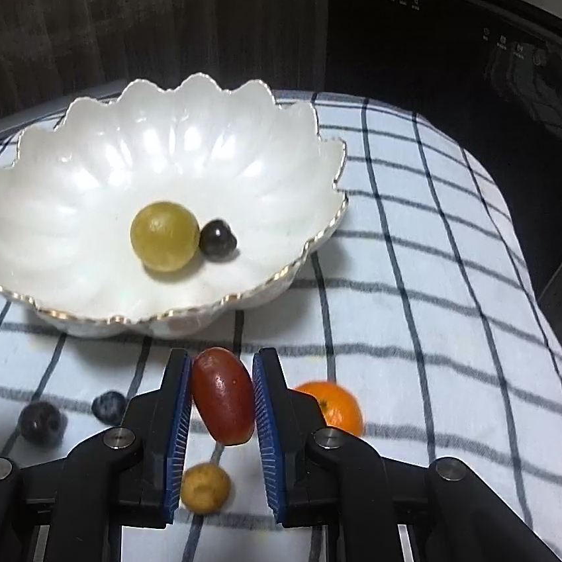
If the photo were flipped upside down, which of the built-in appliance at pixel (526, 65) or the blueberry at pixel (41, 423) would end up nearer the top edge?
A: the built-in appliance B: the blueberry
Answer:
B: the blueberry
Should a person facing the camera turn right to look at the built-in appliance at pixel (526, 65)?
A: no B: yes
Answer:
A: no
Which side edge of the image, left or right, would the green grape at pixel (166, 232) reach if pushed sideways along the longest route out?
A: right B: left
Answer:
A: right
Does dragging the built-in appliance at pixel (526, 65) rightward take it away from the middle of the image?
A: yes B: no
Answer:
A: yes
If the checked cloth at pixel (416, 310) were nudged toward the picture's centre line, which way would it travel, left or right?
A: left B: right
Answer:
A: left
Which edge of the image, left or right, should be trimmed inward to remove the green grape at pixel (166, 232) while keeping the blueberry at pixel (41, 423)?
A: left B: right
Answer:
B: right
